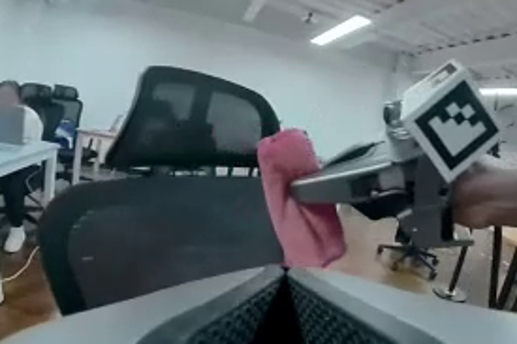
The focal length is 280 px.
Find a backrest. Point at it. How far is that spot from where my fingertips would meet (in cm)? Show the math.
Where the fingertips would meet: pixel (299, 267), depth: about 11.0 cm
Backrest: pixel (190, 119), depth: about 40.6 cm
Forward = object depth - fingertip depth = 40.6 - 11.0 = 29.6 cm
Right of the fingertips: about -13.9 cm
Down from the fingertips: about -7.8 cm
Straight-line distance = sqrt(forward^2 + right^2 + down^2) = sqrt(29.6^2 + (-13.9)^2 + (-7.8)^2) = 33.6 cm
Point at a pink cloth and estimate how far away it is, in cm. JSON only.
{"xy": [307, 230], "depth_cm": 26.8}
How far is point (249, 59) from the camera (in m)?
4.057
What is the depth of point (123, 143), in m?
0.333
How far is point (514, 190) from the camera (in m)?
0.197
